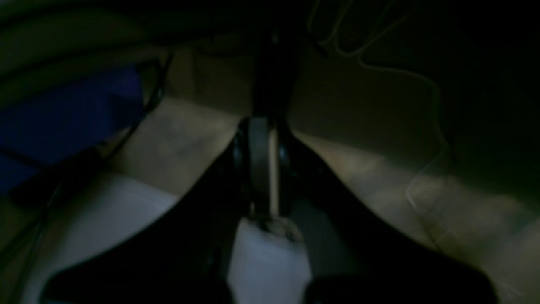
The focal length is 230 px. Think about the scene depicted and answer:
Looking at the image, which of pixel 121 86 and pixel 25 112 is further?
pixel 121 86

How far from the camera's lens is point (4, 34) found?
0.391ft

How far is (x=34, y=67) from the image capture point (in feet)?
0.454

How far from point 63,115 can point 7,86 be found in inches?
1.27

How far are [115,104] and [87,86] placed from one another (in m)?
0.024

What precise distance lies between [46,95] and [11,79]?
0.76 inches

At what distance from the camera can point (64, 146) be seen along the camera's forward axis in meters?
0.165

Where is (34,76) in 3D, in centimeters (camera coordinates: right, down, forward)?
(-14.7, -4.7, 14.1)

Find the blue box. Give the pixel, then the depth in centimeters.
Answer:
[72,114], 16.5 centimeters

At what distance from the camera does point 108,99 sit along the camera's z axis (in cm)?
18.4

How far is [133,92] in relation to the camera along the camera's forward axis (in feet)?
0.660

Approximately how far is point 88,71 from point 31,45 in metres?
0.034

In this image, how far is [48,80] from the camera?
0.489 ft

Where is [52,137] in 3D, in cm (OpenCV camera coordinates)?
(-15.1, -1.0, 15.8)

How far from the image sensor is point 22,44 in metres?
0.127

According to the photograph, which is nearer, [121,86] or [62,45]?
[62,45]

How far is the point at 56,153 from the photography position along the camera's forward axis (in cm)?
16.2
